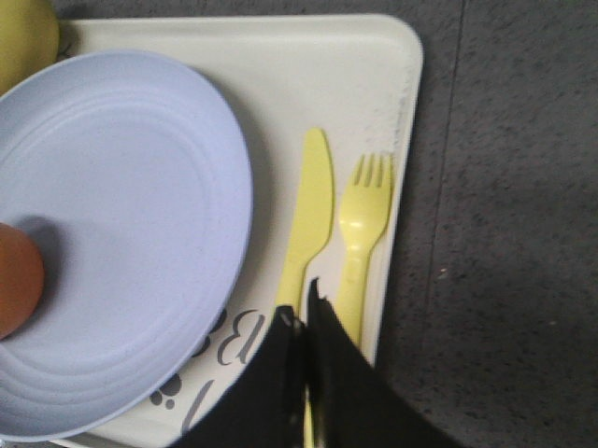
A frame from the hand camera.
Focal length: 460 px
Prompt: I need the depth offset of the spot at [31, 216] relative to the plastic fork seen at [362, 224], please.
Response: 63 mm.

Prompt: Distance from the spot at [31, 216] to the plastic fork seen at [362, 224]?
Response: 217 mm.

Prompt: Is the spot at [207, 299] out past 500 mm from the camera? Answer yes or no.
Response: No.

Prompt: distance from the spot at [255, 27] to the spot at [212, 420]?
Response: 274 mm.

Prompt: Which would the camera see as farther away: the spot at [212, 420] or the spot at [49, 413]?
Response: The spot at [49, 413].

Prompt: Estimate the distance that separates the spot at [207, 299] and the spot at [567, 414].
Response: 175 mm.

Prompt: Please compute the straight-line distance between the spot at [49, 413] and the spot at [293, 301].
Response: 138 mm.

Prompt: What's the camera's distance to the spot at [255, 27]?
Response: 297 mm.

